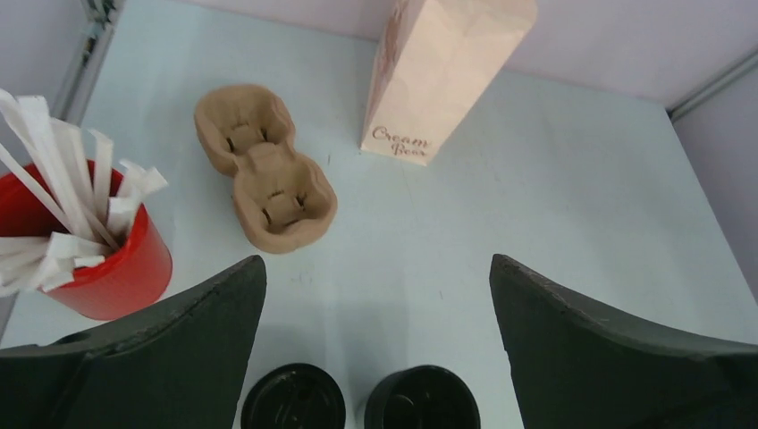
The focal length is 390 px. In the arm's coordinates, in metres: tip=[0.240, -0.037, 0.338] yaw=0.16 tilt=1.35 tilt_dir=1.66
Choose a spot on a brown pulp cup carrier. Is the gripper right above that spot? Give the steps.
Brown pulp cup carrier: at (266, 167)
Going straight down, the gripper lands at: (299, 356)
Error right in the picture ≈ -0.061 m
Error up in the picture ≈ 0.198 m
Picture right, in the arm's axes = (cos(yaw), sin(yaw)) = (cos(0.16), sin(0.16)) = (0.987, 0.159)
Picture up, in the arm's axes = (-sin(yaw), cos(yaw)) = (-0.159, 0.987)
Move = error right × picture right + error up × picture up = -0.061 × (0.987, 0.159) + 0.198 × (-0.159, 0.987) = (-0.092, 0.186) m
Goal = tip + move = (0.240, -0.037) + (-0.092, 0.186) = (0.148, 0.149) m
Distance to move = √((-0.092)² + 0.186²) = 0.208 m
Lined up (within 0.02 m)? 0.208 ≥ 0.02, so no
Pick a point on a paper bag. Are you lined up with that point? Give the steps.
Paper bag: at (444, 71)
Going straight down, the gripper lands at: (299, 356)
Error right in the picture ≈ 0.127 m
Error up in the picture ≈ 0.301 m
Picture right, in the arm's axes = (cos(yaw), sin(yaw)) = (cos(0.16), sin(0.16)) = (0.987, 0.159)
Picture up, in the arm's axes = (-sin(yaw), cos(yaw)) = (-0.159, 0.987)
Move = error right × picture right + error up × picture up = 0.127 × (0.987, 0.159) + 0.301 × (-0.159, 0.987) = (0.077, 0.317) m
Goal = tip + move = (0.240, -0.037) + (0.077, 0.317) = (0.317, 0.280) m
Distance to move = √(0.077² + 0.317²) = 0.326 m
Lined up (within 0.02 m)? 0.326 ≥ 0.02, so no
